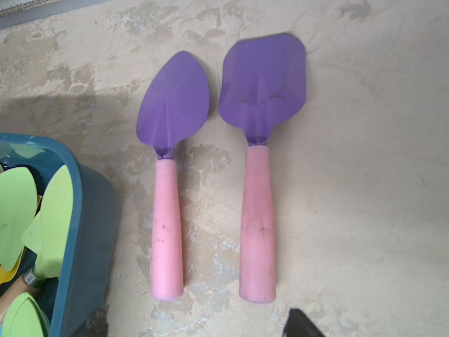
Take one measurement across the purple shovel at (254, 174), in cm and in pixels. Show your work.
Real size ≈ 19.7 cm
Endpoints: (241, 296), (269, 36)
Size in the image = √((269 − 241)² + (296 − 36)²) = 262 px
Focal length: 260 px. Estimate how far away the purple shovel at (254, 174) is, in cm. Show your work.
Depth = focal length × real size ÷ size in the image = 260 × 19.7 ÷ 262 = 19.5 cm
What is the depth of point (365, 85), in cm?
19.7
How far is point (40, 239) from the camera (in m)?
0.252
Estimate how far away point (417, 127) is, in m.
0.181
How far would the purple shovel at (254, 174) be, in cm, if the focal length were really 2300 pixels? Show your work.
Depth = focal length × real size ÷ size in the image = 2300 × 19.7 ÷ 262 = 172.9 cm
